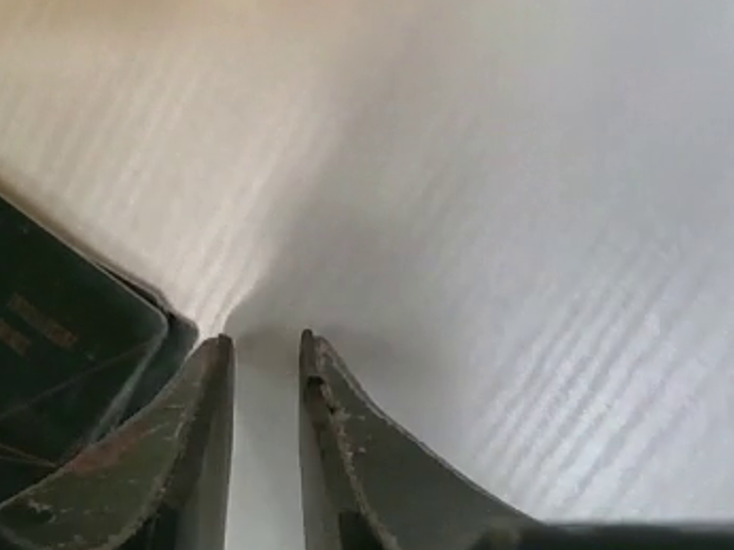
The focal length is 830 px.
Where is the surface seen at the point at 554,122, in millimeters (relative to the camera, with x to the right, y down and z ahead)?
(32, -26, 144)

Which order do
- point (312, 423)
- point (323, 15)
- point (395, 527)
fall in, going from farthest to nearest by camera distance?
1. point (323, 15)
2. point (312, 423)
3. point (395, 527)

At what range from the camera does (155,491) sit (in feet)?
0.264

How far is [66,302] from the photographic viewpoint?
0.494 ft

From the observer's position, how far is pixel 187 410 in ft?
0.342

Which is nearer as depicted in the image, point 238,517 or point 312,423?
point 312,423

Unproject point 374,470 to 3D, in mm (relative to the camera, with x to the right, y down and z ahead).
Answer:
(1, 21, 89)

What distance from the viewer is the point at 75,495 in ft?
0.256

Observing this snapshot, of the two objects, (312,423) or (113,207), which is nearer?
(312,423)

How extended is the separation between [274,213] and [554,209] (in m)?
0.049

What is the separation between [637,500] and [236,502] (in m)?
0.073

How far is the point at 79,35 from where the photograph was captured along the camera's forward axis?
0.474 ft

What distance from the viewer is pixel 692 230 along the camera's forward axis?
146 millimetres

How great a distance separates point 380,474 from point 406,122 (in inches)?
2.92

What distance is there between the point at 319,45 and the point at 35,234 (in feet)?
0.205

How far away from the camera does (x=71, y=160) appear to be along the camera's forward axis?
0.487 ft

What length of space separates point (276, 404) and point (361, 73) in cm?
6.2

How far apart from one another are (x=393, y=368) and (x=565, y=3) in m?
0.069

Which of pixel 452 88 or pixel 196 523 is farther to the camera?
pixel 452 88

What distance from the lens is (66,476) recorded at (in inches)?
3.31

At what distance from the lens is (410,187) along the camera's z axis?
147mm

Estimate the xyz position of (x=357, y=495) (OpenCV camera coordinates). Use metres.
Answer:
(-0.001, 0.021, 0.082)

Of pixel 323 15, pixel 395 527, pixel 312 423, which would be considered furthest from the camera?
pixel 323 15
